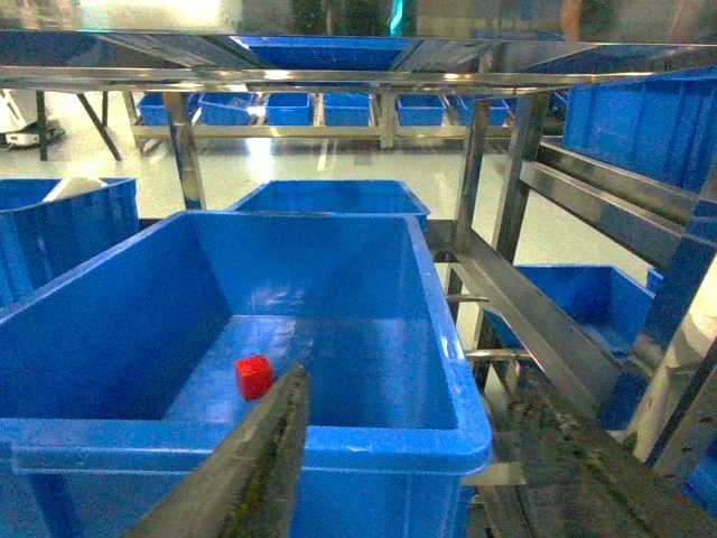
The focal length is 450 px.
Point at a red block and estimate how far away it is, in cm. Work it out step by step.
Pixel: (254, 378)
Endpoints: (236, 382), (273, 372)
Size in the image = sqrt((273 - 236)**2 + (382 - 372)**2) = 38 px
True size ~ 4.3 cm
Distance = focal length * true size / size in the image = 450 * 4.3 / 38 = 50.9 cm
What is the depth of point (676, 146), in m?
0.720
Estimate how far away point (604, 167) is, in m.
0.751
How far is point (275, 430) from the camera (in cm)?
7.7
